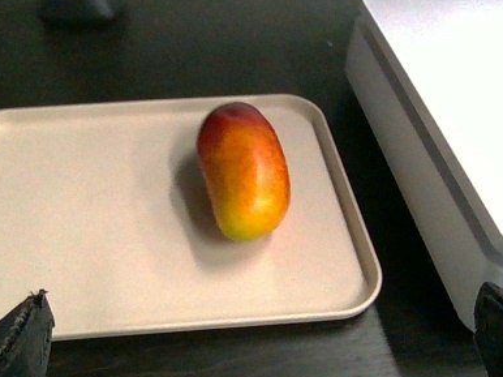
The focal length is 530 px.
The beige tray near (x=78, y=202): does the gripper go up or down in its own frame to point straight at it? Down
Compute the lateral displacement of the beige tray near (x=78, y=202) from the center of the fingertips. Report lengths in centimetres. Left: 11.0 centimetres
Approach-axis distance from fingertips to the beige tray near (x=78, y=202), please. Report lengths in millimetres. 259 millimetres
